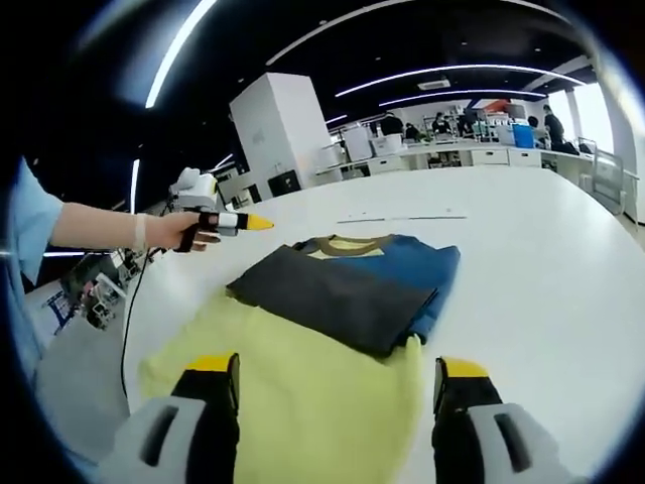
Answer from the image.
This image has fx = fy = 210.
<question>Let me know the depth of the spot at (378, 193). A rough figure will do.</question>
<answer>64 cm</answer>
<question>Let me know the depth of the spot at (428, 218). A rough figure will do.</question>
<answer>37 cm</answer>
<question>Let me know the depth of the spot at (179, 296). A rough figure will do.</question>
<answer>40 cm</answer>
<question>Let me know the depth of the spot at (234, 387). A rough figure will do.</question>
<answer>8 cm</answer>
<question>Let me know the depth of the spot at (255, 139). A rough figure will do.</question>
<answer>264 cm</answer>
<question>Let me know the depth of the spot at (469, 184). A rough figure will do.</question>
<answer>50 cm</answer>
